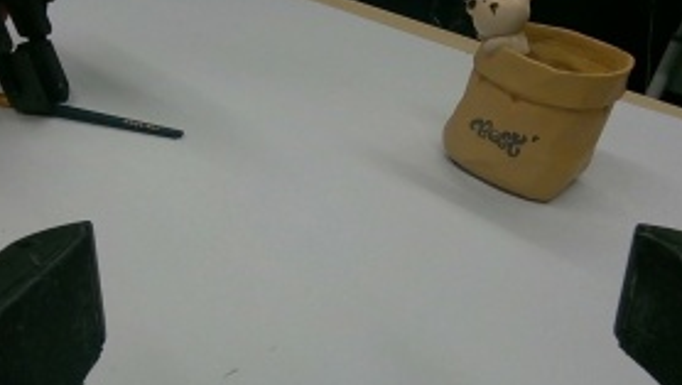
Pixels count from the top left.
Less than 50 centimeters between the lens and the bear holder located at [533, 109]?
yes
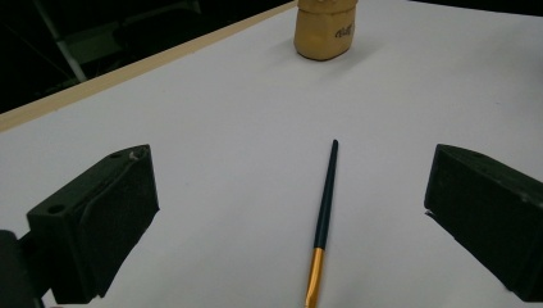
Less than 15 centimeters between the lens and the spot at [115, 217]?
yes
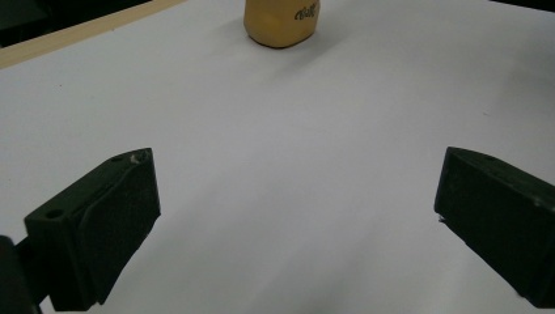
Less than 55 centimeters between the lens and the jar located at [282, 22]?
yes
